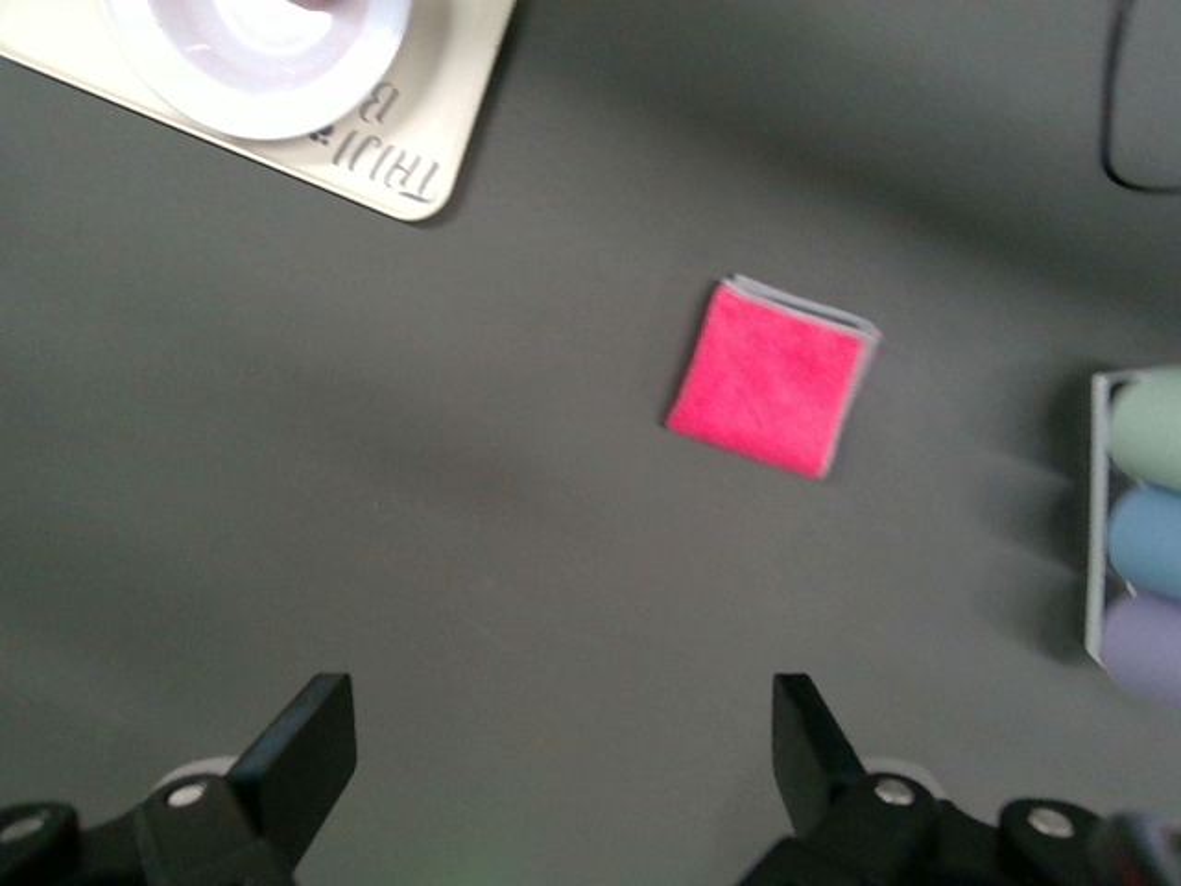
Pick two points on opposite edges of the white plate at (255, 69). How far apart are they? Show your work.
Actual size ≈ 18.2 cm
Edge pixels: (137, 70), (384, 70)
Size in pixels = 384 - 137 = 247 px
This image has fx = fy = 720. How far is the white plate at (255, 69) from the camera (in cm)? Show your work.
Distance = focal length · actual size / size in pixels = 720 · 18.2 / 247 = 53.1 cm
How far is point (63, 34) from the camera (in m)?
0.518
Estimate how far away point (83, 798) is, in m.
0.662
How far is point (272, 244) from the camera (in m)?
0.542
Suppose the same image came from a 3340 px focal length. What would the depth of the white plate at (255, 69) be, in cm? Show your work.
Distance = focal length · actual size / size in pixels = 3340 · 18.2 / 247 = 246.1 cm
